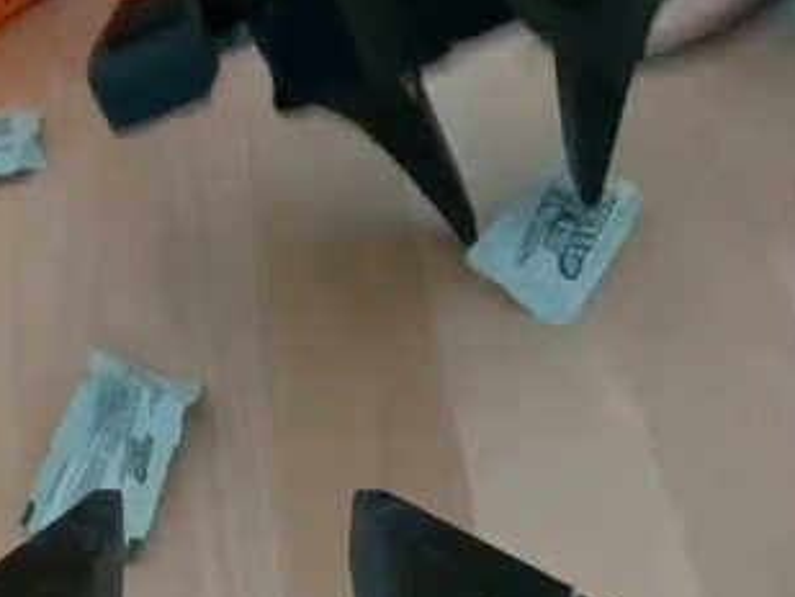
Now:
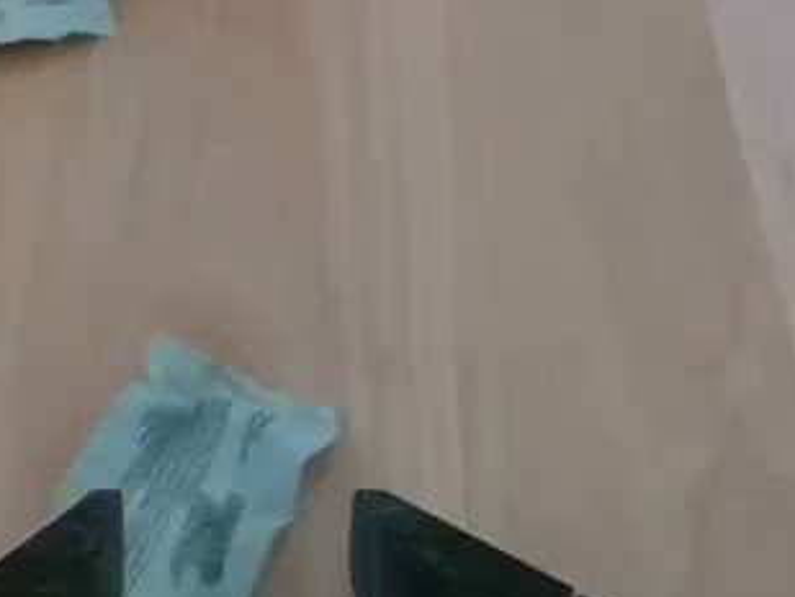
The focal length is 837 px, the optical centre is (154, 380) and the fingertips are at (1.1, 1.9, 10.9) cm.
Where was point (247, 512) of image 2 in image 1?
[156, 443]
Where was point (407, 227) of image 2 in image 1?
[231, 277]
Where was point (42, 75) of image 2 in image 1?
[1, 199]
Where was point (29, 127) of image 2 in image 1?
out of view
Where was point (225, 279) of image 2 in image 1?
[130, 316]
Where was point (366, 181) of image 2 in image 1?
[206, 252]
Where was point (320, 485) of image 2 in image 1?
[195, 422]
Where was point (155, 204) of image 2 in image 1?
[83, 276]
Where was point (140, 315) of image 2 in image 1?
[83, 342]
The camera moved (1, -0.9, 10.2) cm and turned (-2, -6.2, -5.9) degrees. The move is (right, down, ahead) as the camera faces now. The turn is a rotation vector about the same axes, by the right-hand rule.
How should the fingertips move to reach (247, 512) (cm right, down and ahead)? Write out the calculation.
Same point in image 1: (156, 443)
Lens distortion: small
Without the rotation = (156, 443) rotated by (2, 6.2, 5.9) degrees = (242, 419)
Disparity in y = 419 - 512 = -93 px
Pixels from centre = 419 - 380 = 39 px
Depth = (focal length * move down - pixels from centre * move ahead) / disparity = (837 * (-0.9) - 39 * 10.2) / (-93) = (-753.3 - 397.8) / (-93) = -1151.1 / (-93) = 12.4 cm
Right of the camera = (x - centre x) * depth / focal length = (247 - 154) * 12.4 / 837 = 1.4 cm
Down from the camera = (y - centre y) * depth / focal length = (512 - 380) * 12.4 / 837 = 2.0 cm
Offset = (right, down, depth) - fingertips = (1.4, 2.0, 12.4) - (1.1, 1.9, 10.9) = (0.3, 0.1, 1.5) cm
Between the fingers? maybe
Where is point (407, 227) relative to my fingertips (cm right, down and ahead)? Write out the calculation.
Same point in image 1: (231, 277)
Lens distortion: small
Without the rotation = (231, 277) rotated by (2, 6.2, 5.9) degrees = (336, 259)
Disparity in x = 336 - 407 = -71 px
Pixels from centre = 336 - 154 = 182 px
Depth = (focal length * move right - pixels from centre * move ahead) / disparity = (837 * 1 - 182 * 10.2) / (-71) = (837 - 1856.4) / (-71) = -1019.4 / (-71) = 14.4 cm
Right of the camera = (x - centre x) * depth / focal length = (407 - 154) * 14.4 / 837 = 4.4 cm
Down from the camera = (y - centre y) * depth / focal length = (227 - 380) * 14.4 / 837 = -2.6 cm
Offset = (right, down, depth) - fingertips = (4.4, -2.6, 14.4) - (1.1, 1.9, 10.9) = (3.3, -4.5, 3.5) cm
Between the fingers? no
